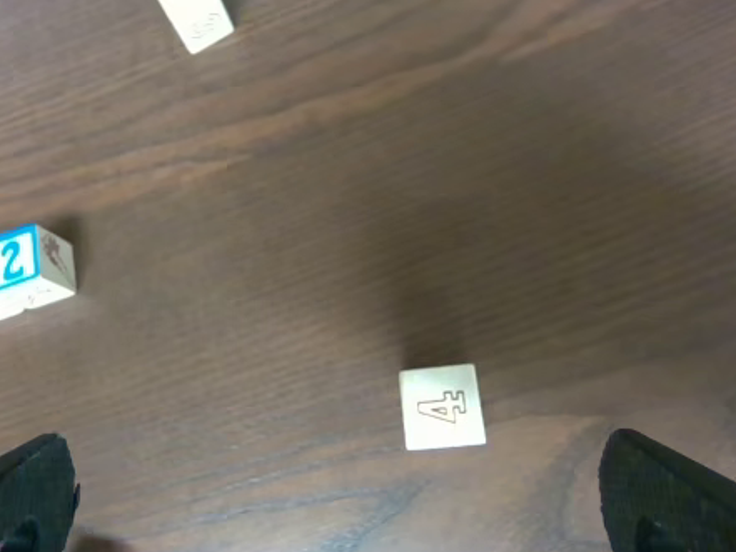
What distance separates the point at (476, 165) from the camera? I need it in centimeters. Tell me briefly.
Seen from the camera, the point at (476, 165) lies at a depth of 27.1 centimeters.
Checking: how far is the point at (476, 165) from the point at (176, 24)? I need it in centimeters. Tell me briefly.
A string stretched from the point at (476, 165) to the point at (176, 24) would measure 18.3 centimeters.
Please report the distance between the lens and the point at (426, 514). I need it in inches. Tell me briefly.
Along the camera's viewing axis, the point at (426, 514) is 8.9 inches out.
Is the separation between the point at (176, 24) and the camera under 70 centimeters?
yes
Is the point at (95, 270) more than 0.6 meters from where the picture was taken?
no
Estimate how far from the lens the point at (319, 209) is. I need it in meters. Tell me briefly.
Seen from the camera, the point at (319, 209) lies at a depth of 0.273 meters.
